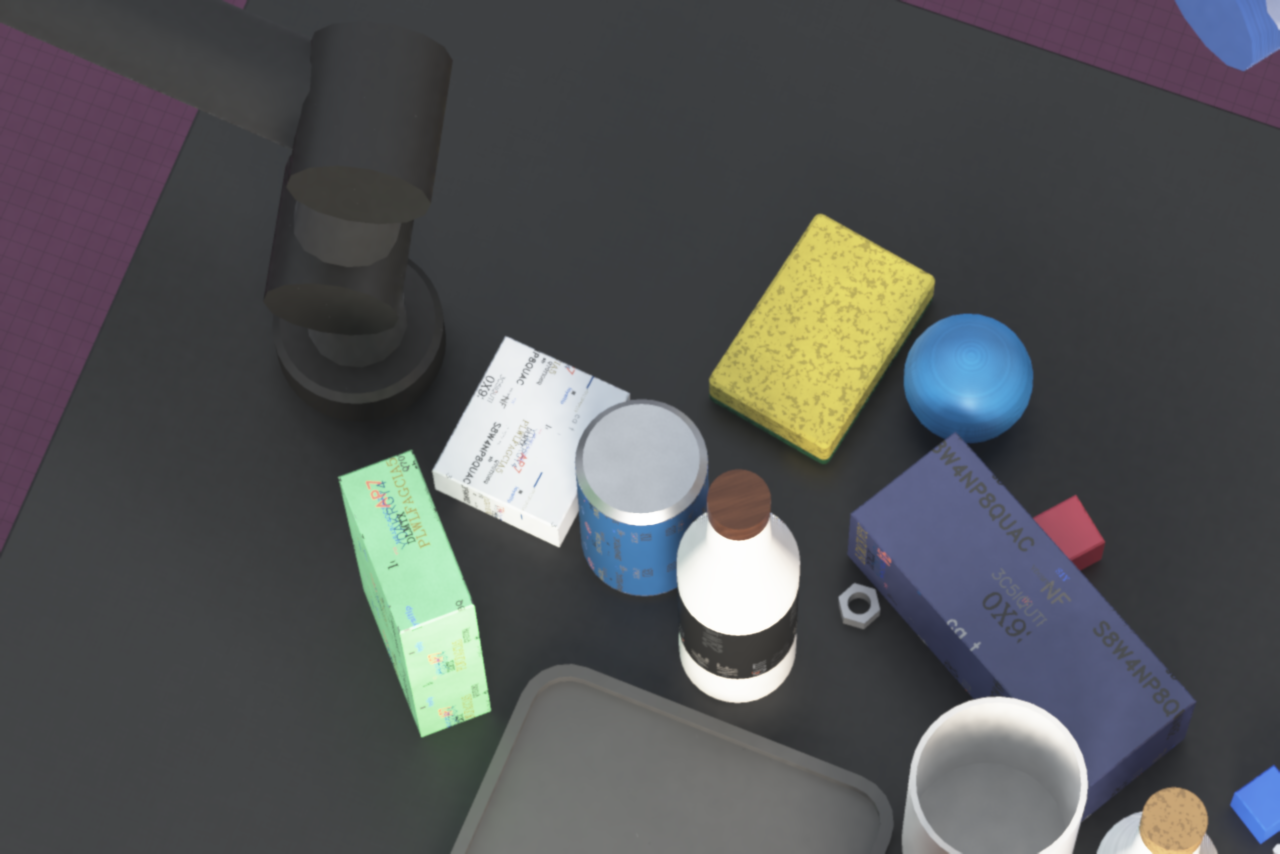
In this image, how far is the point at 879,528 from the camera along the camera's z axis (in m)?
2.441

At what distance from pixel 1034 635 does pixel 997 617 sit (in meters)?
0.021

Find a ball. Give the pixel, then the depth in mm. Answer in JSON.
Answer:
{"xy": [968, 378], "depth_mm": 2471}

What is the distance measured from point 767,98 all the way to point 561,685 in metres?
0.346

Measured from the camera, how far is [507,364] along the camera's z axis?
251.4 centimetres

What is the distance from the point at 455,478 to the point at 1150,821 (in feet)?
1.495

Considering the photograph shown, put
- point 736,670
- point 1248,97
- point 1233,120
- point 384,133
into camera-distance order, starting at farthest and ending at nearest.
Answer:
point 1248,97 → point 1233,120 → point 736,670 → point 384,133

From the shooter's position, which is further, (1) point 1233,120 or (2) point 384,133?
(1) point 1233,120

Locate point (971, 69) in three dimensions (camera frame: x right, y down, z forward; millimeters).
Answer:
(178, -192, 2600)

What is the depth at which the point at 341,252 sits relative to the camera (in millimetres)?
2360

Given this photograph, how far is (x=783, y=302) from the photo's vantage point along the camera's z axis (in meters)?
2.527

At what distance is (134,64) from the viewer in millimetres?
2308

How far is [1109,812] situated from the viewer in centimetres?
245.8

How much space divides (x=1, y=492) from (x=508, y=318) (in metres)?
0.909

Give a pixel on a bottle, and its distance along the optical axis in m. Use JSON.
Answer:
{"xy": [738, 592], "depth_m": 2.334}

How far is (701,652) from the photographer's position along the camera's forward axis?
2.421 metres

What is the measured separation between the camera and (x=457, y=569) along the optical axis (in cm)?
232.2

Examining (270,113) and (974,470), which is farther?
(974,470)

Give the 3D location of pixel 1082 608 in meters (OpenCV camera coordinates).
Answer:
(0.222, 0.091, 2.425)
